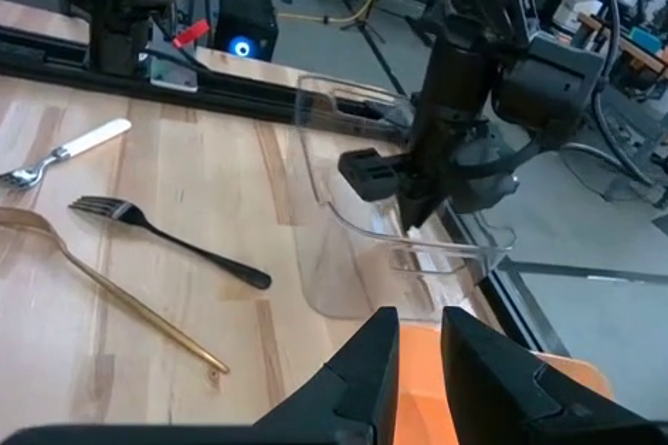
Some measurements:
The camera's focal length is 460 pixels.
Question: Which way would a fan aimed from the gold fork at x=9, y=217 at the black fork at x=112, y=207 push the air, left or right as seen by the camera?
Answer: right

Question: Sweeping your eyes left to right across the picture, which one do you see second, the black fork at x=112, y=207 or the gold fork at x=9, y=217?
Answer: the black fork

